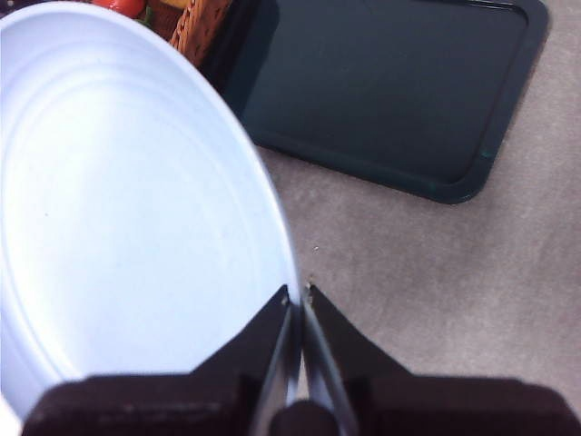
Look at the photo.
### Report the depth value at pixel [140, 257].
170 millimeters.

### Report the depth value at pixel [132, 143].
158 millimeters.

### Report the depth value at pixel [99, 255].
177 millimeters.

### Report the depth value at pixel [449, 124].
298 millimeters.

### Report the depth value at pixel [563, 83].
281 millimeters.

